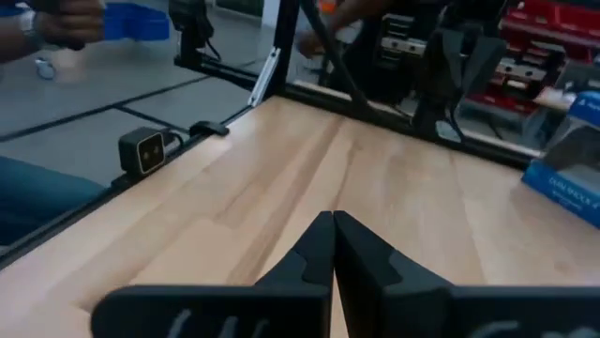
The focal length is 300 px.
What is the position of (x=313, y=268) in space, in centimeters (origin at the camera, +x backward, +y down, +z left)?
(-6.5, 2.1, -0.2)

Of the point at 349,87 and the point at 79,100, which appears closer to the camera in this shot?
the point at 349,87

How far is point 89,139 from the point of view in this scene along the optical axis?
6.132 feet

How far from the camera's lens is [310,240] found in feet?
0.261

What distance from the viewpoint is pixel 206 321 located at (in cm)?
3.7

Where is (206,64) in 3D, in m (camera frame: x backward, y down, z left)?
(-0.758, -0.262, 0.238)

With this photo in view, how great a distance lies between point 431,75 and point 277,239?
237 millimetres

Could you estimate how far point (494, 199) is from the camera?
0.499 m

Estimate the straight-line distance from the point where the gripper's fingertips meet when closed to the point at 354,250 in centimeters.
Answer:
3.5

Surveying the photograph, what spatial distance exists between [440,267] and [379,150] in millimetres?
275

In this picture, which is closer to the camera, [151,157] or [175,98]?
[151,157]

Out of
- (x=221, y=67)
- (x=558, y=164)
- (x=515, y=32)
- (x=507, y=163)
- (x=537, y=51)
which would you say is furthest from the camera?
(x=515, y=32)

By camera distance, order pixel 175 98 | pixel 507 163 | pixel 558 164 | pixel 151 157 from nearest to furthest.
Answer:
pixel 151 157
pixel 558 164
pixel 507 163
pixel 175 98

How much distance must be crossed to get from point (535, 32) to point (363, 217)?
3577 millimetres

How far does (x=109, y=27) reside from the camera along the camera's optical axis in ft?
9.528

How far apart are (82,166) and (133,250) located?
1.698 metres

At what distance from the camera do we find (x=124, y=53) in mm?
3441

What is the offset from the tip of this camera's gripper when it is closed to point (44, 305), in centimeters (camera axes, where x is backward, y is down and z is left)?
(-11.1, 8.0, 19.8)

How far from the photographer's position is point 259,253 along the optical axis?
305 millimetres

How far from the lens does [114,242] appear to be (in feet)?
0.920

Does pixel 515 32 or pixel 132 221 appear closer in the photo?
pixel 132 221

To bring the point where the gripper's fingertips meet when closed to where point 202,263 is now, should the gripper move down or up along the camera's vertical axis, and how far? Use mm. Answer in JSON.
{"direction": "down", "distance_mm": 68}

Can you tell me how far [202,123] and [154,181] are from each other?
0.554 ft

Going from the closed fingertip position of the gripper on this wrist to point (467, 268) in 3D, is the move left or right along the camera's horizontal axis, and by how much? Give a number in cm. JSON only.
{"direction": "right", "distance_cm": 17.8}

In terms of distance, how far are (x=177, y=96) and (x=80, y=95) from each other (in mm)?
722

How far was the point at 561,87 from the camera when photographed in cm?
211.7

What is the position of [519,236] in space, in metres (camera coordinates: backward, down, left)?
(-0.423, 0.093, -0.305)
